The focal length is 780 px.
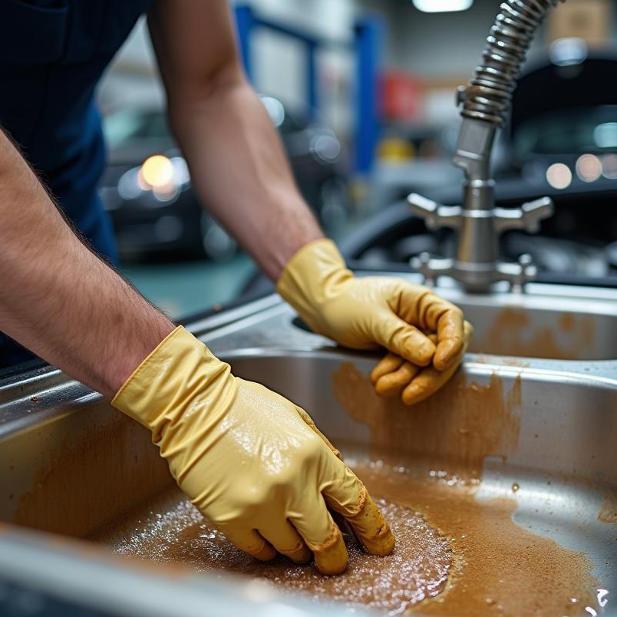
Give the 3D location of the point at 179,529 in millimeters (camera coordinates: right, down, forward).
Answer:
(-145, 248, 872)

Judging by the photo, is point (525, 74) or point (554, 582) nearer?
point (554, 582)

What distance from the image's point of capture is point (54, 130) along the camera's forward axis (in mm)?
1157

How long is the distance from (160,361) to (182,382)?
3cm

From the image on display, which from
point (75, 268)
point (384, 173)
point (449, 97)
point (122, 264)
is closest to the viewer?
point (75, 268)

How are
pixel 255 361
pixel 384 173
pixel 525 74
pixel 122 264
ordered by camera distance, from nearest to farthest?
pixel 255 361 < pixel 525 74 < pixel 122 264 < pixel 384 173

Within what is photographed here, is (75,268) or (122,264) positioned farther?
(122,264)

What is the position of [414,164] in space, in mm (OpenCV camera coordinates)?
(1274, -1726, 9372)

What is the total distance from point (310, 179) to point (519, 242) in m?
4.50

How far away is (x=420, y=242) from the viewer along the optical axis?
1.90 metres

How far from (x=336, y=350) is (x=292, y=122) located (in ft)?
17.8

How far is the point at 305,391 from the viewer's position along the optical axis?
1.04 m

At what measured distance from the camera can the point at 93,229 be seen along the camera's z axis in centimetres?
134

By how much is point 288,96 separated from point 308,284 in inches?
414

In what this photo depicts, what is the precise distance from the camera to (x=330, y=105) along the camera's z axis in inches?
474

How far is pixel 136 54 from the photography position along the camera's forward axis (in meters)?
7.99

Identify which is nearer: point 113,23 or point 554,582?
point 554,582

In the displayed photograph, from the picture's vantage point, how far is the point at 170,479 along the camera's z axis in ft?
3.06

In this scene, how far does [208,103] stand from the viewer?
1293 millimetres

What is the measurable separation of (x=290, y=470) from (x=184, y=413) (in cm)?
11

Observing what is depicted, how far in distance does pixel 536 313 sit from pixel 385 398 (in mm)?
327

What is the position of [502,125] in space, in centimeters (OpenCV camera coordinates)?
(27, -26, 110)

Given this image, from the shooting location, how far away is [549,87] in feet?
11.6
